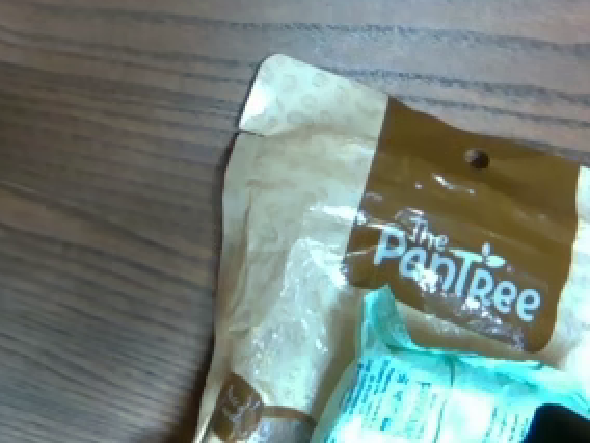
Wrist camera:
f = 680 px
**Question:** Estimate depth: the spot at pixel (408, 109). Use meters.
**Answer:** 0.233 m from the camera.

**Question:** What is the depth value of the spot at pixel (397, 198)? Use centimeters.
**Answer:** 21.8 cm or so.

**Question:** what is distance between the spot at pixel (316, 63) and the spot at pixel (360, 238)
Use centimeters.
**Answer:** Somewhere around 6.0 cm.

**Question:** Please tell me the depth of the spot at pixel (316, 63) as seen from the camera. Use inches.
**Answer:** I'd estimate 8.9 in.

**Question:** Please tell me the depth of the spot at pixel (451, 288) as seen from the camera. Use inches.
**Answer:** The spot at pixel (451, 288) sits about 8.6 in away.

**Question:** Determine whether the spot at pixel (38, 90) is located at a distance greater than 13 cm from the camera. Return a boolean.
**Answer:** True

